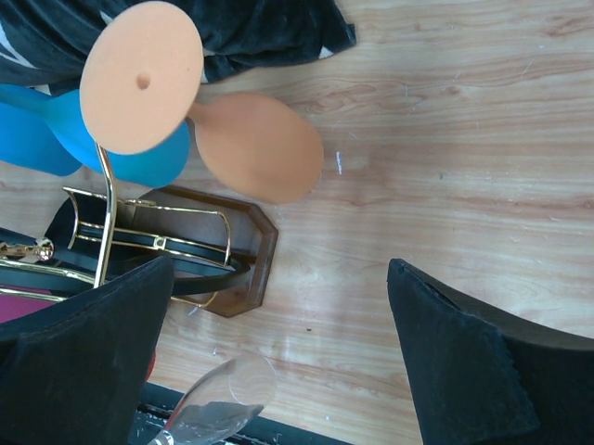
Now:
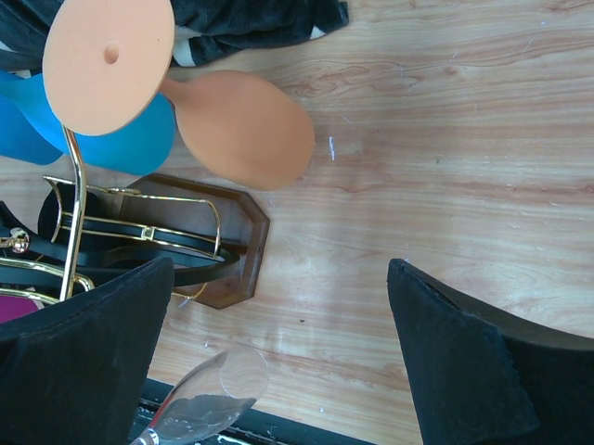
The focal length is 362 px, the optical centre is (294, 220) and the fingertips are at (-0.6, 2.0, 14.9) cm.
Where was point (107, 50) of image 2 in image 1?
[139, 77]
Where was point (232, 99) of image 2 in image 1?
[248, 119]
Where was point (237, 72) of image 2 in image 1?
[253, 94]
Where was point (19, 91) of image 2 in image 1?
[48, 109]
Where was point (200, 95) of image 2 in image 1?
[218, 115]
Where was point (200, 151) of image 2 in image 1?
[216, 166]
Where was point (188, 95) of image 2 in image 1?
[208, 115]
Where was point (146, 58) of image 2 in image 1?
[176, 85]
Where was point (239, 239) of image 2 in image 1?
[249, 250]
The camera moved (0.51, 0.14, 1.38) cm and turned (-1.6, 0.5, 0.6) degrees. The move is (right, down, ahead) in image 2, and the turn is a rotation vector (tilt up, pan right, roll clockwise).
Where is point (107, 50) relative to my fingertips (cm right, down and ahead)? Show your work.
In image 1: (139, 77)
Lens distortion: small
With the camera's turn undone = (139, 77) rotated by (1.6, -0.5, -0.6) degrees = (132, 66)
Disparity in x = 132 - 107 = 25 px
Pixels from centre = 132 - 294 = -162 px
Depth = (focal length × move right - pixels from centre × move ahead) / disparity = (362 × 0.51 - (-162) × 1.38) / 25 = (184.62 - (-223.56)) / 25 = 408.18 / 25 = 16.3 cm
Right of the camera ≈ -8.5 cm
Down from the camera ≈ -7.8 cm
From the fingertips = (right, down, depth) - fingertips = (-8.5, -7.8, 16.3) - (-0.6, 2.0, 14.9) = (-7.9, -9.8, 1.4) cm
Would closing now pinch that exact spot? no
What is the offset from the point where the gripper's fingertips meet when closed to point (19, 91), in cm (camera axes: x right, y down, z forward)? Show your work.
In image 1: (48, 109)
Lens distortion: small
With the camera's turn undone = (48, 109) rotated by (1.6, -0.5, -0.6) degrees = (40, 100)
Disparity in x = 40 - 19 = 21 px
Pixels from centre = 40 - 294 = -254 px
Depth = (focal length × move right - pixels from centre × move ahead) / disparity = (362 × 0.51 - (-254) × 1.38) / 21 = (184.62 - (-350.52)) / 21 = 535.14 / 21 = 25.5 cm
Right of the camera ≈ -19.7 cm
Down from the camera ≈ -9.2 cm
From the fingertips = (right, down, depth) - fingertips = (-19.7, -9.2, 25.5) - (-0.6, 2.0, 14.9) = (-19.1, -11.2, 10.6) cm
Would closing now pinch that exact spot? no
